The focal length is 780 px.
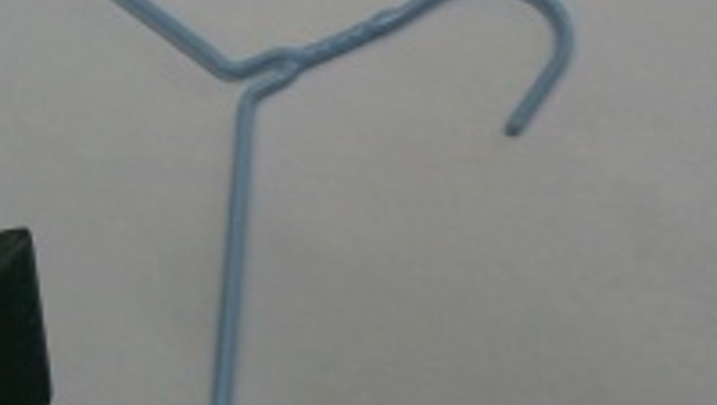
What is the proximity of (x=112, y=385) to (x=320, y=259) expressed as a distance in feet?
0.203

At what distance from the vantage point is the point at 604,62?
0.769ft

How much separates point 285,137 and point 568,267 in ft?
0.289

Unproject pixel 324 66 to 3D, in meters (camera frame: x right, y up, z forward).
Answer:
(-0.011, 0.042, 0.242)

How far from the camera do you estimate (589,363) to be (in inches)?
7.39

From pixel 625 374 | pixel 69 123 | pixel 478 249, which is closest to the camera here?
pixel 625 374

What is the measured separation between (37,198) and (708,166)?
0.189 m

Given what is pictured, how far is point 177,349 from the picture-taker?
0.650ft

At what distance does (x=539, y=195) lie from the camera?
213 millimetres

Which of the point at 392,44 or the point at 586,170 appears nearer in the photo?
the point at 586,170

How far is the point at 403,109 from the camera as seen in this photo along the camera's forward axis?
0.759ft

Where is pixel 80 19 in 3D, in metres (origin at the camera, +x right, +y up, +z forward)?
(-0.093, 0.061, 0.261)

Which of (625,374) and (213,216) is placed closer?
(625,374)

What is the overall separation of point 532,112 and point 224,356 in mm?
110

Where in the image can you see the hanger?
(281, 62)

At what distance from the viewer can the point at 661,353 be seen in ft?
0.616

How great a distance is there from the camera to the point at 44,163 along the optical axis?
0.232 metres

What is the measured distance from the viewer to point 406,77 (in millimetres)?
237
